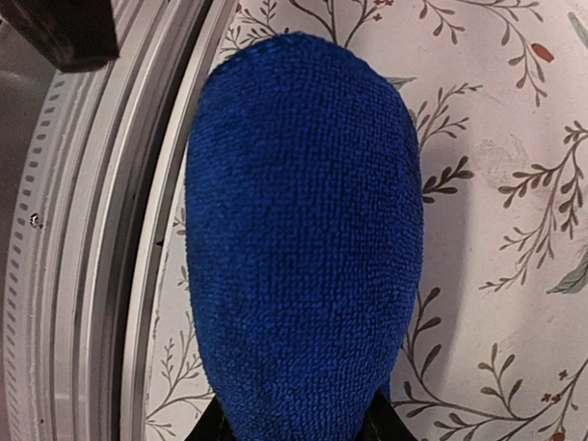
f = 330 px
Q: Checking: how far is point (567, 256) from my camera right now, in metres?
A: It's roughly 0.091 m from the lens.
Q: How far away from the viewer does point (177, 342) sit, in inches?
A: Maybe 5.3 in.
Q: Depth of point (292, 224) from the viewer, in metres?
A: It's roughly 0.053 m from the lens.
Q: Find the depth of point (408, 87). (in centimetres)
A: I'd estimate 11.7 cm.
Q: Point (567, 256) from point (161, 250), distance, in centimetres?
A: Best guess: 19.3 cm.
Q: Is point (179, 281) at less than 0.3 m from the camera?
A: Yes
